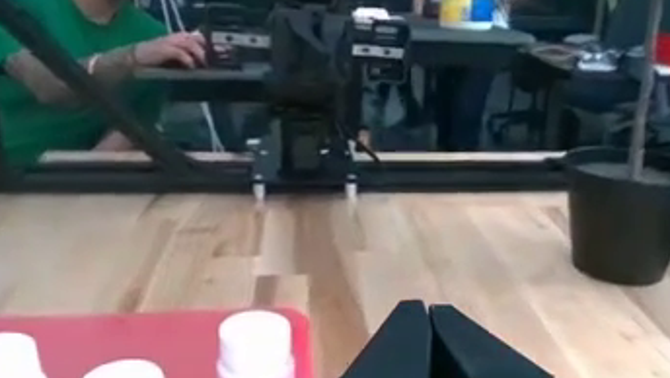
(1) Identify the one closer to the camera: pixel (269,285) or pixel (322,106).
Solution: Pixel (269,285)
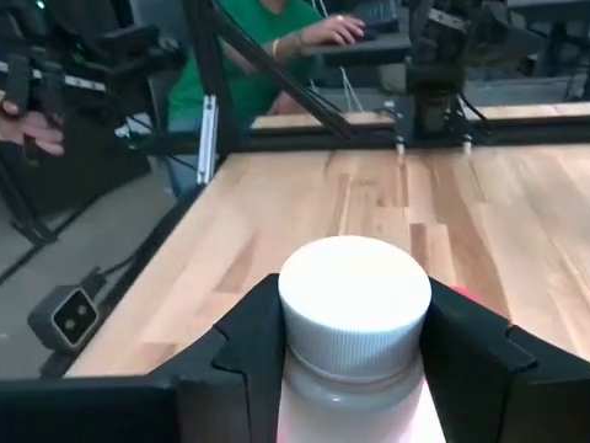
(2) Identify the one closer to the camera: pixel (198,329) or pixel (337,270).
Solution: Pixel (337,270)
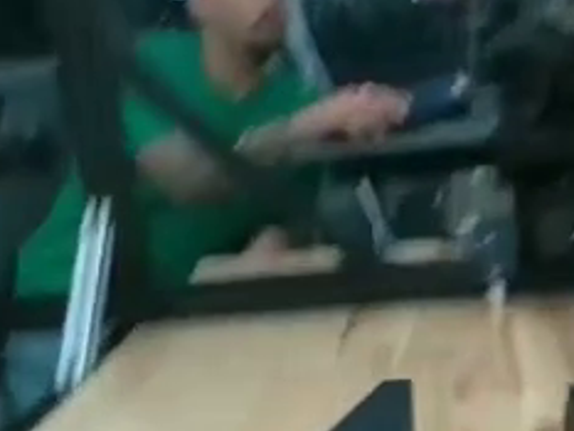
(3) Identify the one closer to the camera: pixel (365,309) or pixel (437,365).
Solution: Pixel (437,365)
